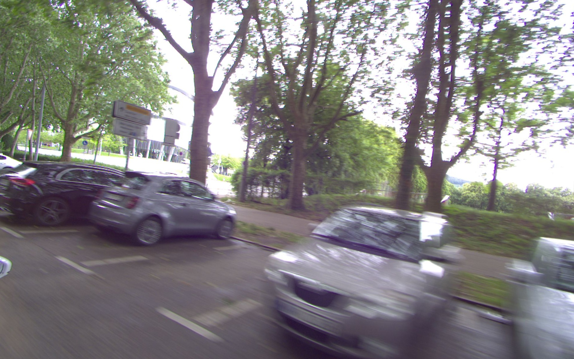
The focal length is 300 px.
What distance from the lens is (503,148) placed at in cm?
1932

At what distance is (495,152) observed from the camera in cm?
2035

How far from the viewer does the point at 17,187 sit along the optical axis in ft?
20.4

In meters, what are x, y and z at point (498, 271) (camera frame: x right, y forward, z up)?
(5.88, 8.24, -2.25)

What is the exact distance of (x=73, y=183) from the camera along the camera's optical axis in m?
6.89

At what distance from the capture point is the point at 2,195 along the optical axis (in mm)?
6101

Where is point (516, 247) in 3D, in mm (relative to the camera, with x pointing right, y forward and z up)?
(9815, 12693, -2488)

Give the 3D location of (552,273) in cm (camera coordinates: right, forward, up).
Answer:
(281, 313, -88)

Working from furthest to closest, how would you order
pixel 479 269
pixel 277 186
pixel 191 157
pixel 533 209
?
pixel 277 186, pixel 533 209, pixel 191 157, pixel 479 269

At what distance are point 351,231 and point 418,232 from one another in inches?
38.6

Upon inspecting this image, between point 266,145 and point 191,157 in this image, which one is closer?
point 191,157

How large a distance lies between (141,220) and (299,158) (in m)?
11.2

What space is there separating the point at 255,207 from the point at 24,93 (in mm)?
53728

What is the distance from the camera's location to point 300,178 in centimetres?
1633

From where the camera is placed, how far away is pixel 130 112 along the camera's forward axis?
13.2 m

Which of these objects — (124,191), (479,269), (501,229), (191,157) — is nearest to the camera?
(124,191)

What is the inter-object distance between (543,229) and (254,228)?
562 inches

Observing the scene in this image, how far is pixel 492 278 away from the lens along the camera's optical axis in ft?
24.3

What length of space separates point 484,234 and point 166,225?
14.5 m

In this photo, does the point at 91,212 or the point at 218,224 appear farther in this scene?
the point at 218,224

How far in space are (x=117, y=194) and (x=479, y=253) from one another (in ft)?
38.0

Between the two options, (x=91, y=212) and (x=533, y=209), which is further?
(x=533, y=209)

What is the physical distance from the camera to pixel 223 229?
801 cm
